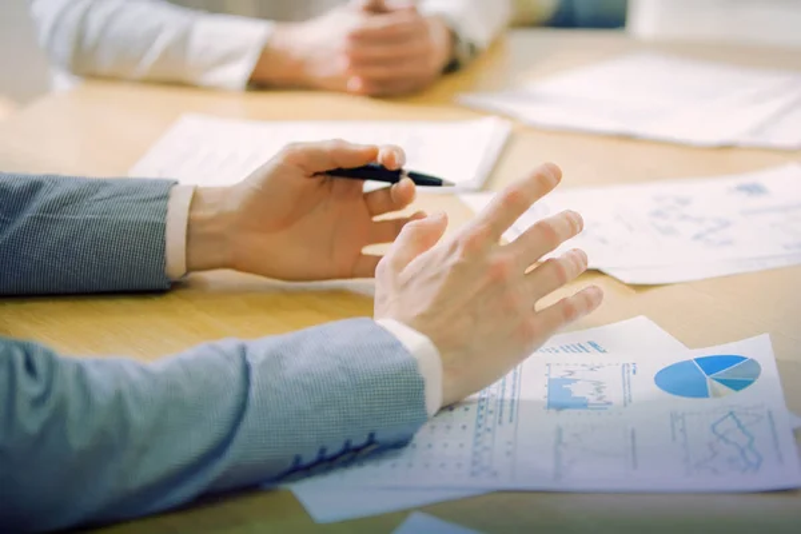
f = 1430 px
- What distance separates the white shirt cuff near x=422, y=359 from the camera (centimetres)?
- 86.9 centimetres
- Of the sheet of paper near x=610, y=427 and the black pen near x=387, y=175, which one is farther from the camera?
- the black pen
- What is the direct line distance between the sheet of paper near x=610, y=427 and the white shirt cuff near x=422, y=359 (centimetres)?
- 12.2 centimetres
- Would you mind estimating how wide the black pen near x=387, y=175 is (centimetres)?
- 1.0 centimetres
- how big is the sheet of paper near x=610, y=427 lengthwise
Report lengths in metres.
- 0.285 metres
